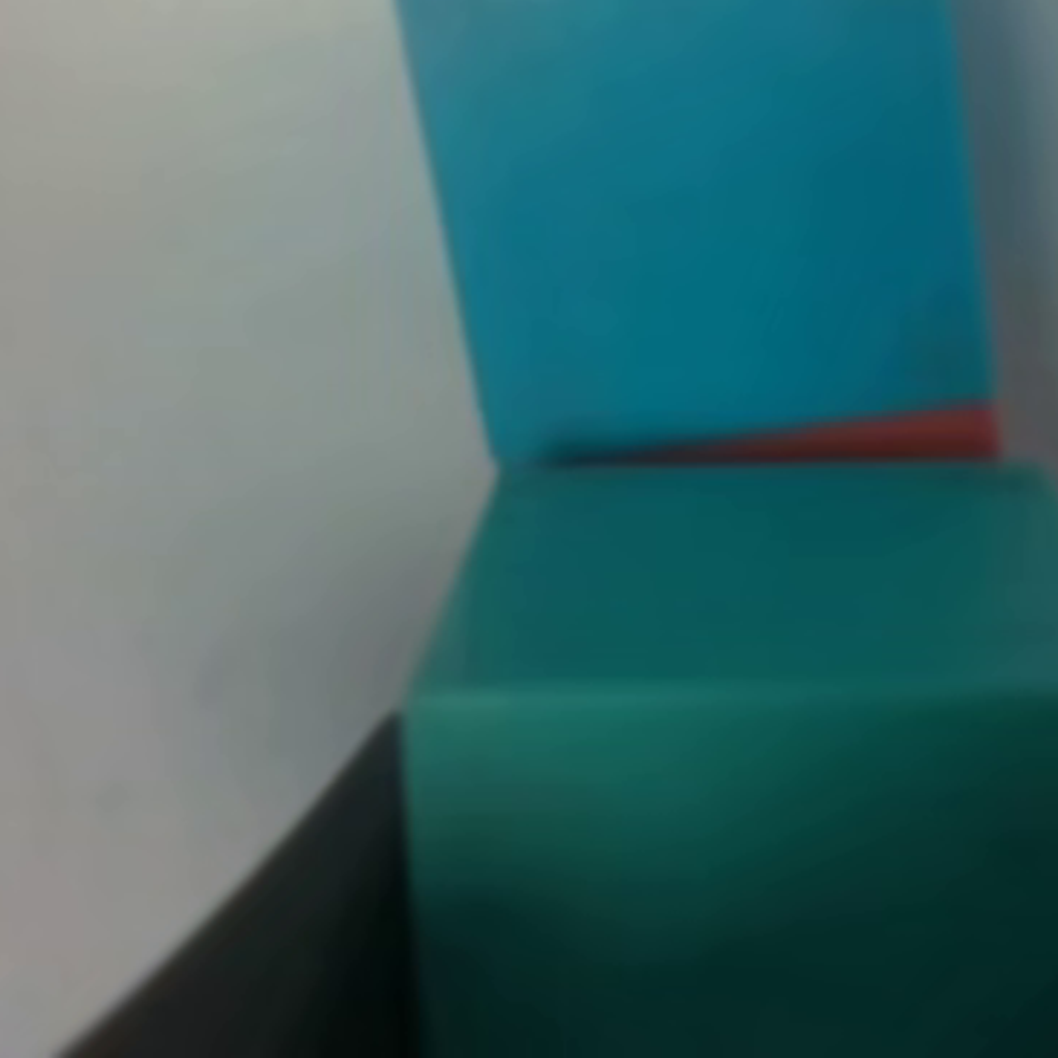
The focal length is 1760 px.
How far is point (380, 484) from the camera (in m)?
0.178
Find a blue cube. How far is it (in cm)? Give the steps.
Location: (692, 163)
Edges: (442, 201), (966, 132)
Size in the image = √((966 − 442)² + (201 − 132)²) = 529 px
True size ≈ 4.3 cm
Depth = focal length × true size / size in the image = 1760 × 4.3 / 529 = 14.3 cm
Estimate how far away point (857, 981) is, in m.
0.117
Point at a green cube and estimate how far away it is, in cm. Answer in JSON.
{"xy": [790, 770], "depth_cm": 11.4}
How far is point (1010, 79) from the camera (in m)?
0.169
